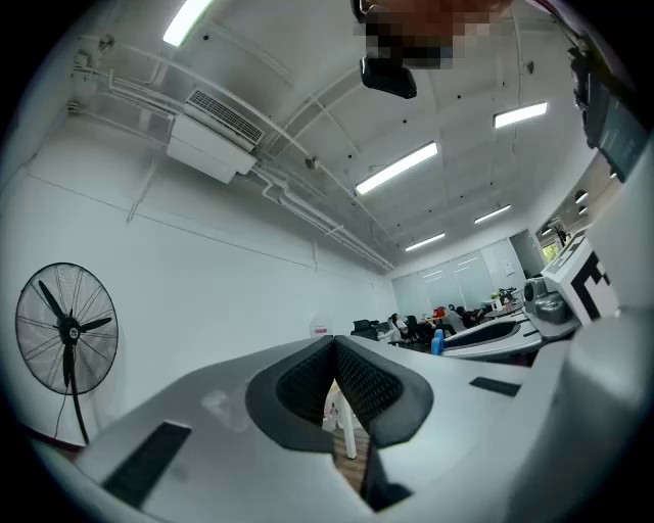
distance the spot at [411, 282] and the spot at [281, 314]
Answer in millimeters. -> Straight line: 4396 mm.
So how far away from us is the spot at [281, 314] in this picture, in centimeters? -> The camera is 173.7 cm from the spot at [281, 314].
